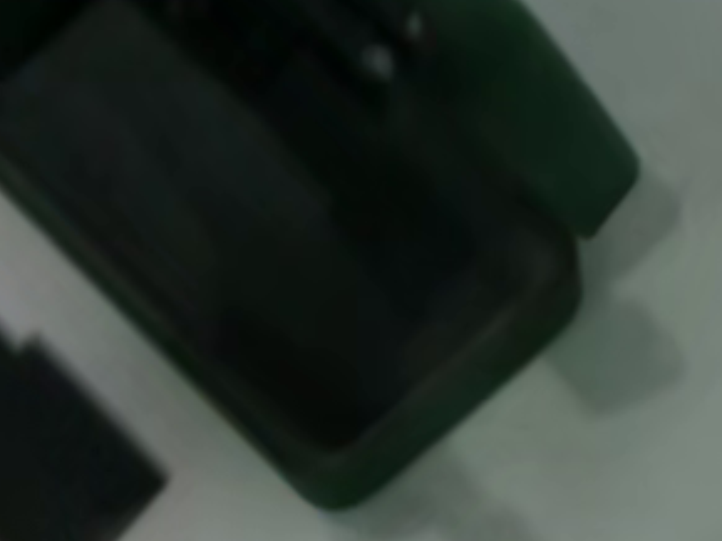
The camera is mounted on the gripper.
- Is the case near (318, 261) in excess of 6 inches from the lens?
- Yes
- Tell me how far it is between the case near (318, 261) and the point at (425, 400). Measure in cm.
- Around 3.3 centimeters, point to point.
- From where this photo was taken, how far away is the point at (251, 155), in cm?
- 28.5 centimeters, roughly.
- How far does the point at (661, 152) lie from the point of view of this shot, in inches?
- Around 11.4 inches.
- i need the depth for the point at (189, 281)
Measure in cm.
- The depth is 27.4 centimeters.
